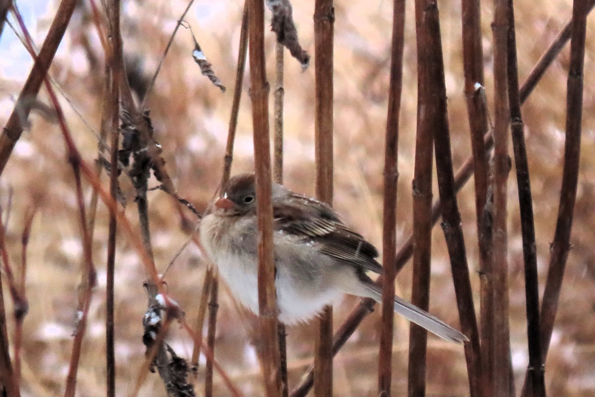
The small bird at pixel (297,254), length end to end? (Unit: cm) around 13.0 centimetres
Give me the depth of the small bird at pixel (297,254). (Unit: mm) around 410 millimetres
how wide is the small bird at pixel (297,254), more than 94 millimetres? no
